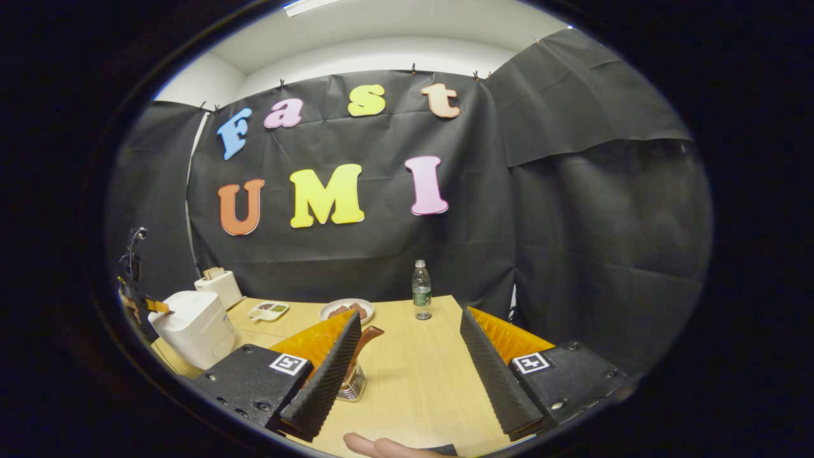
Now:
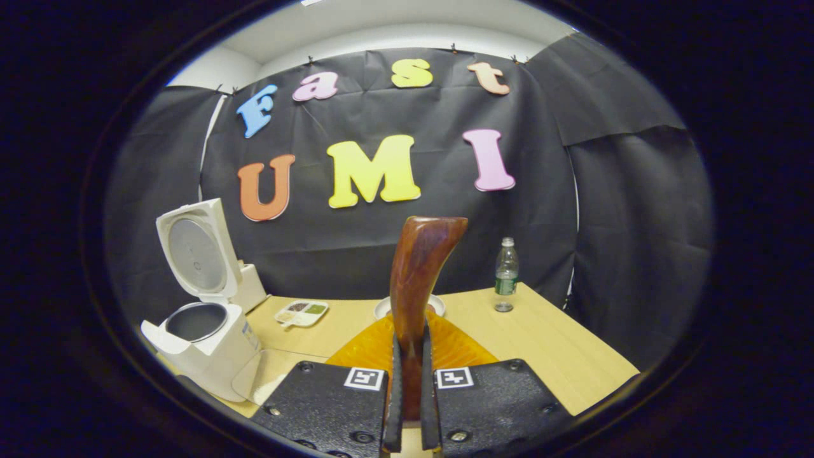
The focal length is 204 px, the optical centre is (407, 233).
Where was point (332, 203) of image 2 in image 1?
[293, 224]
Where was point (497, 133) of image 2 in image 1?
[437, 160]
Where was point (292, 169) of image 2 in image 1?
[262, 192]
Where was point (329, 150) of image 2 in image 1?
[292, 177]
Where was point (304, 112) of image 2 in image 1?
[272, 139]
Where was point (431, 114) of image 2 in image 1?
[379, 143]
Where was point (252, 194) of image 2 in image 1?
[230, 212]
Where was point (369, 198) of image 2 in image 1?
[322, 220]
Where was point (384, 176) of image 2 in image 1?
[335, 202]
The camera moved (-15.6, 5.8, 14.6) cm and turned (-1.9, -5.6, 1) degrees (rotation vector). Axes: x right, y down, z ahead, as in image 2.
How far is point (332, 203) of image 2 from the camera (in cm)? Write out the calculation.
Match in image 1: (293, 224)
Lens distortion: too large to triangulate
Depth by eye ~ 73.3 cm
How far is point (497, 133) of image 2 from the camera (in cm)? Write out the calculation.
Match in image 1: (437, 160)
Lens distortion: too large to triangulate
Depth by eye ~ 70.3 cm
